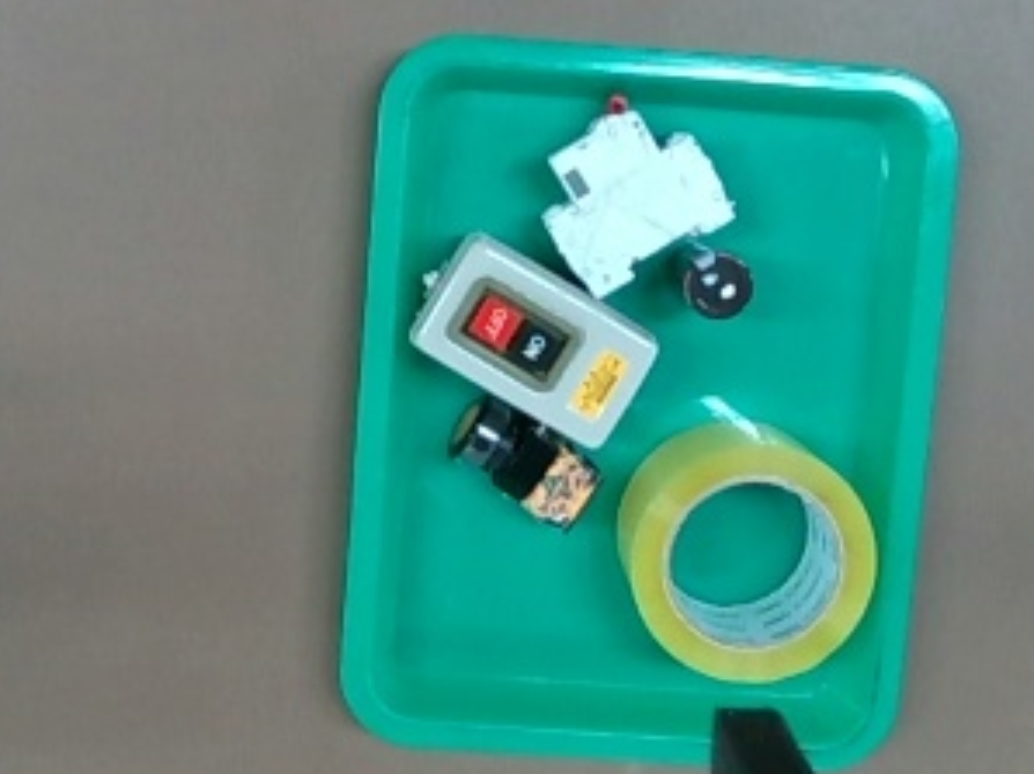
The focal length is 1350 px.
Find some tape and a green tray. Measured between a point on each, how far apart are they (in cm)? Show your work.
Tape: at (761, 640), depth ≈ 62.0 cm
Green tray: at (490, 629), depth ≈ 65.3 cm
Gap across the image ≈ 12.3 cm
Depth gap = 65.3 − 62.0 = 3.3 cm
Total distance = √(gap across the image² + depth gap²) = √(12.3² + 3.3²) = 12.7 cm
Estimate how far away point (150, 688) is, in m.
0.656
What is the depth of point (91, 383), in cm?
64.2
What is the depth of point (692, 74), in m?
0.608
